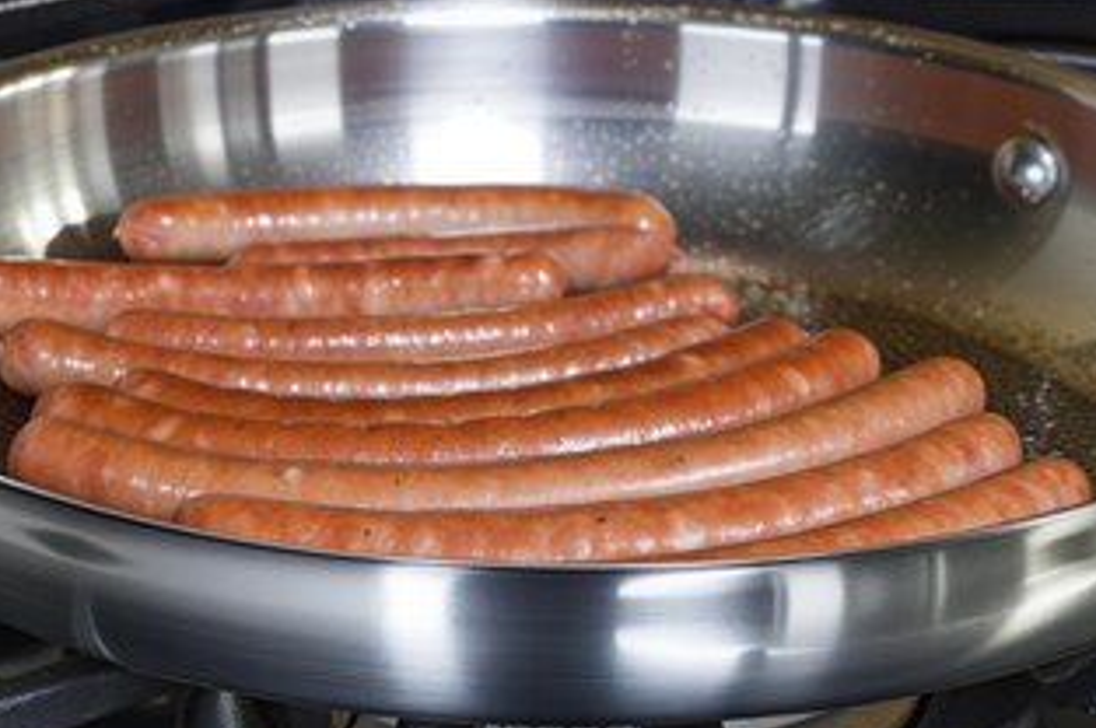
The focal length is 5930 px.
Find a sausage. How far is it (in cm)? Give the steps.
Pixel: (512, 477)
Endpoints: (22, 477), (975, 407)
Span in pixels = sqrt((975 - 22)^2 + (477 - 407)^2) = 956 px
True span: about 16.3 cm
Distance from the camera = focal length * true span / span in pixels = 5930 * 16.3 / 956 = 101.1 cm
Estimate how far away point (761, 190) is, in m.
1.20
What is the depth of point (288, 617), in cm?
93.8
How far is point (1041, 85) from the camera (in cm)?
117.2
